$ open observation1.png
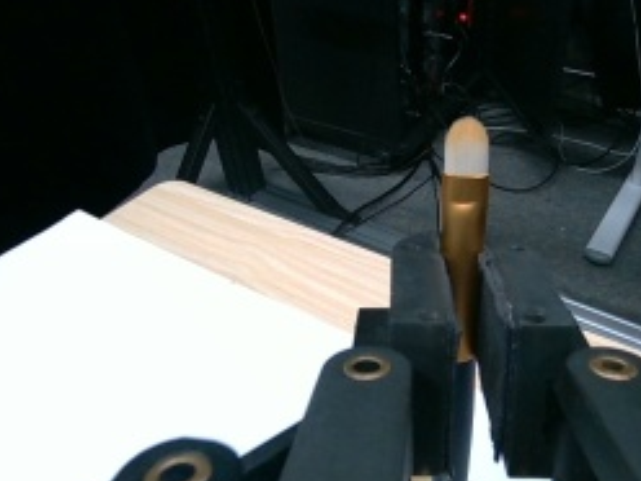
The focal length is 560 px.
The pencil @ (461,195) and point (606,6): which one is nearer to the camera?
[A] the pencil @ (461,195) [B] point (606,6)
A
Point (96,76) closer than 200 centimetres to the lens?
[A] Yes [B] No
A
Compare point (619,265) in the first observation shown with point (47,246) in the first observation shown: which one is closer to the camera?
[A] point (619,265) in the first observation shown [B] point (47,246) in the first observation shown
B
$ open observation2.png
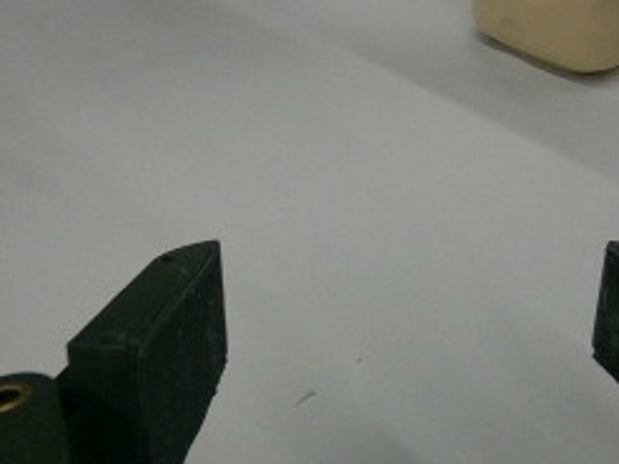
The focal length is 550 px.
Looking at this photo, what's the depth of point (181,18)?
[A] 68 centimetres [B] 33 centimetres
B
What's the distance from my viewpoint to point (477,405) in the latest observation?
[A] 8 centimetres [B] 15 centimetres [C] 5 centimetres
B
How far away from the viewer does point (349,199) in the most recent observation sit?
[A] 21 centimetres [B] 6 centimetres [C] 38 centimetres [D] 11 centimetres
A
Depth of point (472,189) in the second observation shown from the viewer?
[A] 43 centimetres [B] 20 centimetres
B
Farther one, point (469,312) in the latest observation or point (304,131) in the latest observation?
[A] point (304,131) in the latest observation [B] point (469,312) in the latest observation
A
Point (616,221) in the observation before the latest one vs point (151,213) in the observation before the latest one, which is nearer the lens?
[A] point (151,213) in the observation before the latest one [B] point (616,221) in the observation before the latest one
A
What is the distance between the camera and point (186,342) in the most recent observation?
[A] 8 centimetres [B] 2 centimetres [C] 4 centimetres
A
